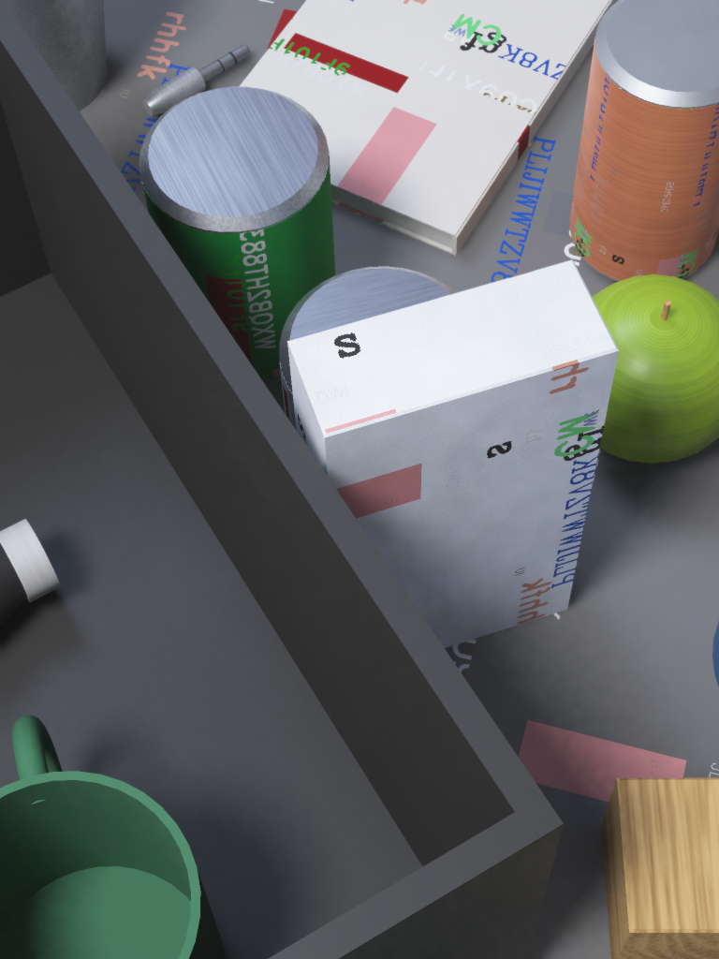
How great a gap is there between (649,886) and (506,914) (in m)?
0.080

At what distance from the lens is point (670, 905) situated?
552 millimetres

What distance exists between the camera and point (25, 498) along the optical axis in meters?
0.693

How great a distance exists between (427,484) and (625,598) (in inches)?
6.27

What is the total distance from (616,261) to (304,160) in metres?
0.163

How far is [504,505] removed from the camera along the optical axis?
0.571 meters

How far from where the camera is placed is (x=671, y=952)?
1.871 feet

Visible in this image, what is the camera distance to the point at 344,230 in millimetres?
765

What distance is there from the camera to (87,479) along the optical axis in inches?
27.47

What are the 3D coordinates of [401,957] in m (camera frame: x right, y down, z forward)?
(0.012, 0.133, 0.466)

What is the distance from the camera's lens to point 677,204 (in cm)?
69.3

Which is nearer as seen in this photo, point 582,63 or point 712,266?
point 712,266

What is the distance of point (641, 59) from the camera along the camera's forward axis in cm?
65.0

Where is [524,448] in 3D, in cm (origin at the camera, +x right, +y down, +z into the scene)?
(5.4, -1.0, 54.2)

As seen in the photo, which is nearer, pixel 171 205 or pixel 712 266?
pixel 171 205

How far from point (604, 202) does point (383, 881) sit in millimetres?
297

